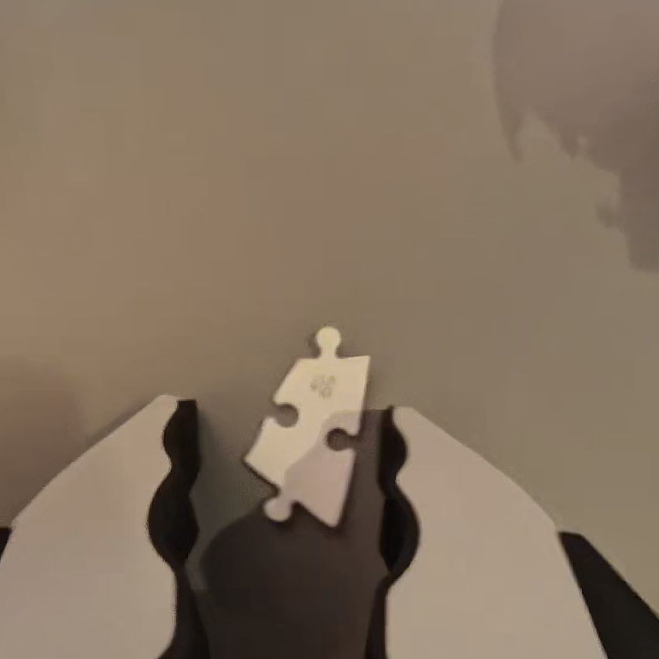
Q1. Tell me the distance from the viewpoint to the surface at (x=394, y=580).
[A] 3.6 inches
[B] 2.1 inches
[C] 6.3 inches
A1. A

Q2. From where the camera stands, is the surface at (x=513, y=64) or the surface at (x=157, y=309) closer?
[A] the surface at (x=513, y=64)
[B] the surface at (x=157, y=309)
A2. B

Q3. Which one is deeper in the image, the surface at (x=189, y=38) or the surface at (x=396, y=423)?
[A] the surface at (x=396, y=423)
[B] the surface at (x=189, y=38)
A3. B

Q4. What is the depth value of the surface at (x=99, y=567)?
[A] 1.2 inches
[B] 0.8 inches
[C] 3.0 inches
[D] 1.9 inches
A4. C

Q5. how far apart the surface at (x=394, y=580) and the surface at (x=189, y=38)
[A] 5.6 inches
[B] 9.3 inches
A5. A

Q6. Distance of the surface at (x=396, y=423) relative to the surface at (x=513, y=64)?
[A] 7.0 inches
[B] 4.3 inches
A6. B

